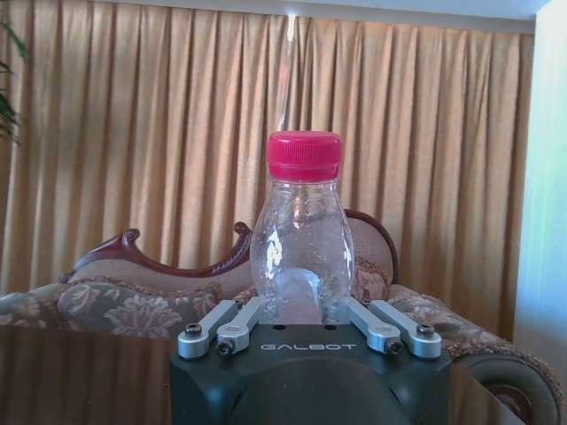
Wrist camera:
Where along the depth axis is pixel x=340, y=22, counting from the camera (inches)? 91.9 inches
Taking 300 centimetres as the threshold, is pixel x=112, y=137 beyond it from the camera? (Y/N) N
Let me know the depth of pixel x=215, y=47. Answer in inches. 90.6 inches
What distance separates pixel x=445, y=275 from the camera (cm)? 228.9 centimetres
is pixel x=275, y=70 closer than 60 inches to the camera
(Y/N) N
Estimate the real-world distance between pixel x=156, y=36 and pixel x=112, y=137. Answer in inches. 29.0 inches
